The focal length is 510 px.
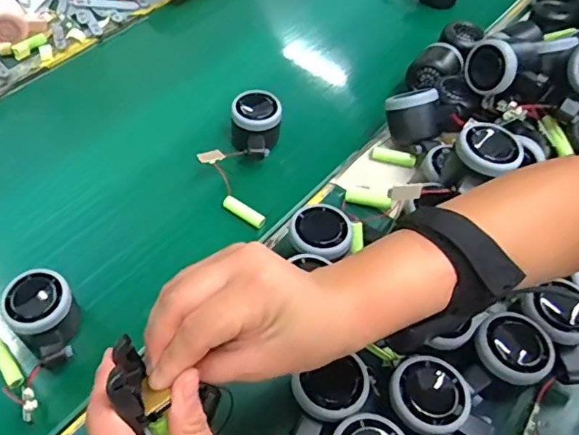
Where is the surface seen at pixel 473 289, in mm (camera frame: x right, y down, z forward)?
(106, 42, 310)

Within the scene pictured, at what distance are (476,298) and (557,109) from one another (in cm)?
32.7

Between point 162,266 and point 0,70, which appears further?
point 0,70

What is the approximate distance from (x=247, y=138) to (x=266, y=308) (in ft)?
1.250

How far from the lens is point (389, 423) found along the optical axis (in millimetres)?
383

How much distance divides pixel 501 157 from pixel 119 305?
42.1cm

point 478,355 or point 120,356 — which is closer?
point 120,356

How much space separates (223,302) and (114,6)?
27.39 inches

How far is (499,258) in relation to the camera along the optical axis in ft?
1.005

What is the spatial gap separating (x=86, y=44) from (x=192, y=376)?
2.080 feet

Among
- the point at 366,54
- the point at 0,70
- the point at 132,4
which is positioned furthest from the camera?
the point at 366,54

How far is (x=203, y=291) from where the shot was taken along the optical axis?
0.244 metres

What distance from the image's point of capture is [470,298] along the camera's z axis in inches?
12.47

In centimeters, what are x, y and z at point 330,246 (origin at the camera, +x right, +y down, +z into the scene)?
(3.6, 2.6, 46.8)

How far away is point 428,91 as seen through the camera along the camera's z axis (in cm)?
59.4

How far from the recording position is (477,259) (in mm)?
305

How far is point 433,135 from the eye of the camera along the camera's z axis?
610 mm

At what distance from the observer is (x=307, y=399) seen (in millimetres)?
384

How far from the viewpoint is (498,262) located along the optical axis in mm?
306

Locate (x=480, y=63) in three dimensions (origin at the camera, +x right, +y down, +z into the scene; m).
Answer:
(0.205, -0.167, 0.576)

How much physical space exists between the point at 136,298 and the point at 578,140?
0.506m

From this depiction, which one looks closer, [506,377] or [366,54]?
[506,377]

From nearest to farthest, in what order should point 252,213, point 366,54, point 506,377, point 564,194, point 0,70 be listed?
point 564,194 → point 506,377 → point 252,213 → point 0,70 → point 366,54
